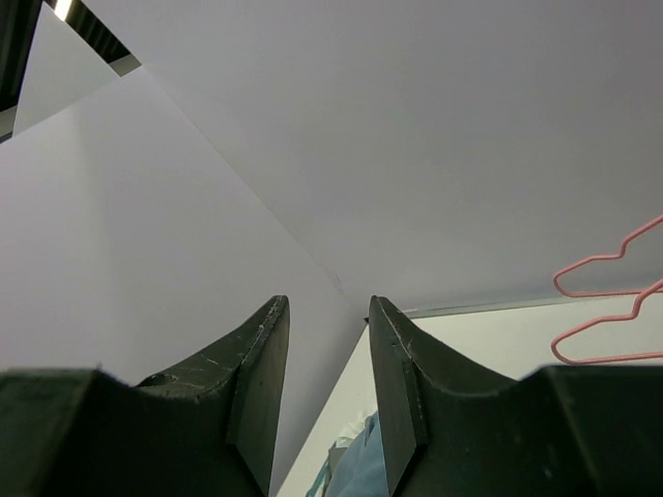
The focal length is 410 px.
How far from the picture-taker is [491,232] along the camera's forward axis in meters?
0.86

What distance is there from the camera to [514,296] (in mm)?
954

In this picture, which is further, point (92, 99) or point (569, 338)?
point (92, 99)

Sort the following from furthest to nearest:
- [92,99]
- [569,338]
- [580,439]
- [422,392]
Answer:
[92,99]
[569,338]
[422,392]
[580,439]

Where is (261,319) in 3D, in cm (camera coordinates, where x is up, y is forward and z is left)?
(-2.1, 11.8, 2.0)

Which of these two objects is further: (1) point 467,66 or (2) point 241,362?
(1) point 467,66

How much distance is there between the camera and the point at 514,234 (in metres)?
0.84

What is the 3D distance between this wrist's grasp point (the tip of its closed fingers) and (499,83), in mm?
640

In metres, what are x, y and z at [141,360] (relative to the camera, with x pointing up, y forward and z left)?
(-0.244, 0.871, 0.404)

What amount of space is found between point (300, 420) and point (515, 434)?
1.12 meters

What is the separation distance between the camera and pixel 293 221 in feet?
3.79

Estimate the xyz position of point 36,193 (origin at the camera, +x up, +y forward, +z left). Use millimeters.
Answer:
(110, 821, 596)

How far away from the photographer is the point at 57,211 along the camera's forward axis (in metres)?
0.84

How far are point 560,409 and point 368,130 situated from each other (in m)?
0.84

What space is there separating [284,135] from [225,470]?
934 mm

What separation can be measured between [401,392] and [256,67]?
893mm

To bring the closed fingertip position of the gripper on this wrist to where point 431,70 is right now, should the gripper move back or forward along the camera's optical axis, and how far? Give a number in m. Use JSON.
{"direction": "forward", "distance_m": 0.540}

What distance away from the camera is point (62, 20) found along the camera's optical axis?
1.10 meters

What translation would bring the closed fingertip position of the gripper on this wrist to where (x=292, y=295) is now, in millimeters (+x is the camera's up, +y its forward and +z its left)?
(-119, 1011, 101)

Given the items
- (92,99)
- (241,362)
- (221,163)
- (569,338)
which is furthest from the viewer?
(221,163)

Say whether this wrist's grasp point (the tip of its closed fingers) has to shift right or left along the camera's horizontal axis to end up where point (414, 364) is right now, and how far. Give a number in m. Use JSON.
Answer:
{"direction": "right", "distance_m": 0.020}

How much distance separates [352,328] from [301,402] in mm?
287

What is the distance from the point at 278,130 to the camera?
950 mm

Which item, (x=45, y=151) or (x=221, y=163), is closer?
(x=45, y=151)

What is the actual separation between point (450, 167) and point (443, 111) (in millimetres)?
117

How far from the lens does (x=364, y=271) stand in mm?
1161

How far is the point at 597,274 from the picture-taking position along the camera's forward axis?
2.655ft
